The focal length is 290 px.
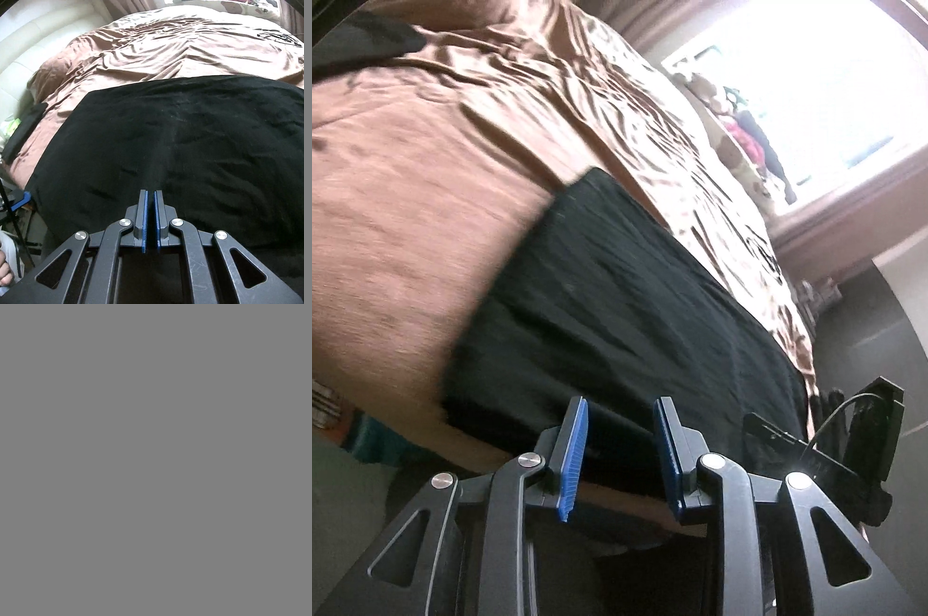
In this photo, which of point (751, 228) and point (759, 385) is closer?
point (759, 385)

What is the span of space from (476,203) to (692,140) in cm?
92.1

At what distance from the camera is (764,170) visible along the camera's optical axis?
1557mm

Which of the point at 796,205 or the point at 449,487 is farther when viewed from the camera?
the point at 796,205

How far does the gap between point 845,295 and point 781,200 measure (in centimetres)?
84.3

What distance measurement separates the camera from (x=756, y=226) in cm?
111.3

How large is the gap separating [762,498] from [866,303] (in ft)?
7.187

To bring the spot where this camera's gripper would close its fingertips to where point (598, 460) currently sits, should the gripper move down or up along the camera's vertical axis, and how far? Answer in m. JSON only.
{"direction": "down", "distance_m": 0.036}

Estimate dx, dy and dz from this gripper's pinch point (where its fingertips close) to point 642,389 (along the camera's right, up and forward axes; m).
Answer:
(0.014, -0.004, 0.035)

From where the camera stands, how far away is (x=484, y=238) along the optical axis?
177 mm

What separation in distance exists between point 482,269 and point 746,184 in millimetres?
1798

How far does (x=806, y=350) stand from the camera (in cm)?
76.2

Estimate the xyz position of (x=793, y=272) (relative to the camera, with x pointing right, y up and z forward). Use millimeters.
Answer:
(1211, 263, 1750)

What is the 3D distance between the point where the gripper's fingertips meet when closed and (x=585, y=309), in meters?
0.064

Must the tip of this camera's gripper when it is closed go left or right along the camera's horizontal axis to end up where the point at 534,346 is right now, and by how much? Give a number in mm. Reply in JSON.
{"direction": "left", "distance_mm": 41}

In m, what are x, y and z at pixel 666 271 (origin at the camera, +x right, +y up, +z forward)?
(0.045, 0.036, 0.280)

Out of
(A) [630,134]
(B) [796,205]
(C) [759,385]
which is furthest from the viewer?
(B) [796,205]

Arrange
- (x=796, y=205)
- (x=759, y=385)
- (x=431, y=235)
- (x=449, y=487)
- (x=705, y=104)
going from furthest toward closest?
(x=796, y=205)
(x=705, y=104)
(x=759, y=385)
(x=431, y=235)
(x=449, y=487)

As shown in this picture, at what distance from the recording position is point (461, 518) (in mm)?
54

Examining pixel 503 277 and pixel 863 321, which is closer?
pixel 503 277

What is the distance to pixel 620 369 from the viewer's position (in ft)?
0.531

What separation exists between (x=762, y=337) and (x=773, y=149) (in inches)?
69.88

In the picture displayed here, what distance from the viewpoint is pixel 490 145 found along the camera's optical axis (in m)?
0.228

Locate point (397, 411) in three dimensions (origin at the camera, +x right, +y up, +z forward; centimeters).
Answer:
(-10.3, -4.6, 9.7)

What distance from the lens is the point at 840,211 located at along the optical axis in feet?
4.455

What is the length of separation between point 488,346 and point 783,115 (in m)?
2.747

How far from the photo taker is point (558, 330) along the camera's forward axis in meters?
0.149
